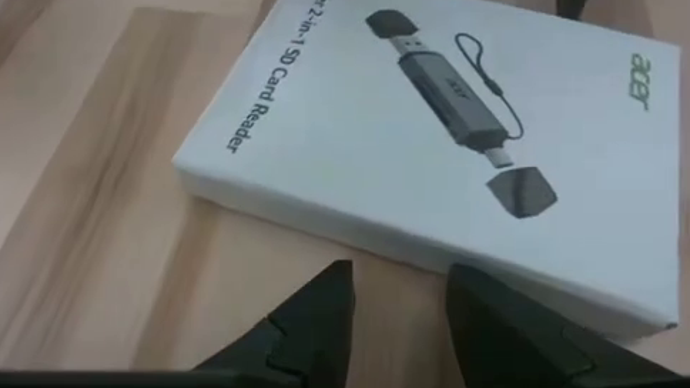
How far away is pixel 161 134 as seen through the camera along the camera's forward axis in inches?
4.99

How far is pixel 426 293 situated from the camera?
102 millimetres

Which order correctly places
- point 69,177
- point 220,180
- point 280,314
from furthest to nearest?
point 69,177 → point 220,180 → point 280,314

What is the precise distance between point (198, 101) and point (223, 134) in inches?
1.44

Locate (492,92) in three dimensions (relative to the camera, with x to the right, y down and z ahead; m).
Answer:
(0.035, -0.024, 0.108)

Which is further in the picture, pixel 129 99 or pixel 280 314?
pixel 129 99

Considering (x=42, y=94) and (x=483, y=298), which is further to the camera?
(x=42, y=94)

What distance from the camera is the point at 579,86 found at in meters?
0.109

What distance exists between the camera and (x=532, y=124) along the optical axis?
103mm

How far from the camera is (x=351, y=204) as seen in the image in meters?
0.094

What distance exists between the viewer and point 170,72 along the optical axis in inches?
5.46

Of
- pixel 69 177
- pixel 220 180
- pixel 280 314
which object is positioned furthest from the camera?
pixel 69 177

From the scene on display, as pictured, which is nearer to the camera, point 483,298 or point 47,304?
point 483,298

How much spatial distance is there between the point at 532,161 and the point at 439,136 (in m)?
0.020

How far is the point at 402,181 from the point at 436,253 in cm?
1.6

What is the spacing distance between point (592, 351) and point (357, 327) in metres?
0.048

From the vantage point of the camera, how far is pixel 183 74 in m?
0.138

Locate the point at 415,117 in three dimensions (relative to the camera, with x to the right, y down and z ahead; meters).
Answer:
(0.016, -0.017, 0.104)

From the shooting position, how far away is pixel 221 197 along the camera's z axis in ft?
0.343

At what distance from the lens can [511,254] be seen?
8.9 cm

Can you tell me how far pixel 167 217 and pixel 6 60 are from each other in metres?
0.080

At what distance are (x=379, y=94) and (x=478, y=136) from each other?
0.080 ft

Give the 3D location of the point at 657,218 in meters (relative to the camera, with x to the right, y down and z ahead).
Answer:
(0.064, 0.005, 0.092)
